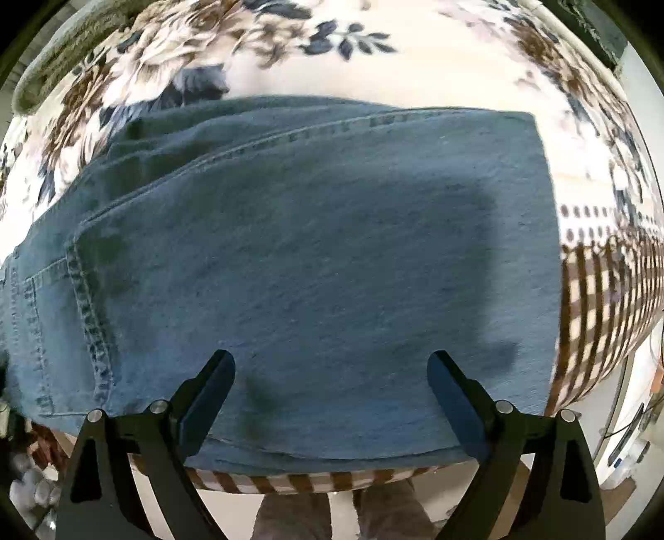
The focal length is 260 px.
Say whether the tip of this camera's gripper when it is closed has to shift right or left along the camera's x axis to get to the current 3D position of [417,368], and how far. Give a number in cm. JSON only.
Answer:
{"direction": "right", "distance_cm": 6.2}

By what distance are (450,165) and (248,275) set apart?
0.171m

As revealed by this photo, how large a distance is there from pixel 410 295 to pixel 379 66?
0.778 ft

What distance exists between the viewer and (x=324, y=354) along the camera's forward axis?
17.7cm

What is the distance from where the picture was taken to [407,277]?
0.172m

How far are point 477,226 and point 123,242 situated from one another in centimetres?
29.8

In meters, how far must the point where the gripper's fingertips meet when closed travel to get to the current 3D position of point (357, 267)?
0.066

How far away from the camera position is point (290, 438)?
17.2 cm

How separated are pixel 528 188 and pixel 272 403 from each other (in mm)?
274

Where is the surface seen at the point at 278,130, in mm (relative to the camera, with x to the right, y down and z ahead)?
(-41, -117, 171)

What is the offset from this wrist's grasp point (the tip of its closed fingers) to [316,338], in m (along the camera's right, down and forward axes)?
(-0.011, 0.004, 0.048)

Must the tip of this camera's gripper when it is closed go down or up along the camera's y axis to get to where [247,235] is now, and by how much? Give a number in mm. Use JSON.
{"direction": "up", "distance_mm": 69}

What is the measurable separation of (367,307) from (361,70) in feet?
0.768

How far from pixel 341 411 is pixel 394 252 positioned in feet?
0.404

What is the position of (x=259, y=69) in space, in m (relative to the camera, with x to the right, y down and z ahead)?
(-0.076, -0.225, 0.193)

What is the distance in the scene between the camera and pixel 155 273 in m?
0.178

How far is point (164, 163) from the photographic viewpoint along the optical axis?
17.1cm

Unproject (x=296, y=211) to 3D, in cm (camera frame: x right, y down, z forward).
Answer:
(-2.4, -4.9, 17.2)

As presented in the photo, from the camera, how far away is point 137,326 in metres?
0.181

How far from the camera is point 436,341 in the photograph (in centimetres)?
17.3

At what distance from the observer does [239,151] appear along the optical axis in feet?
0.557

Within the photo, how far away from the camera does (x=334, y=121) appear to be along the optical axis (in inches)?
6.66
